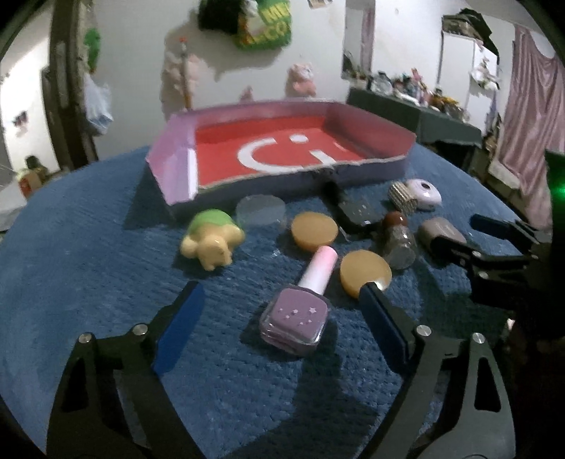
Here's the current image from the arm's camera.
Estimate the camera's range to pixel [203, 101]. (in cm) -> The camera is 112 centimeters from pixel [203, 101].
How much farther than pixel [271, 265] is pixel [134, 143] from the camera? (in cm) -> Depth difference is 94 centimeters.
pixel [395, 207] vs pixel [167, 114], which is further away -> Pixel [167, 114] sits farther back.
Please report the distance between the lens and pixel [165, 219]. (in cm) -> The depth is 20 centimeters.
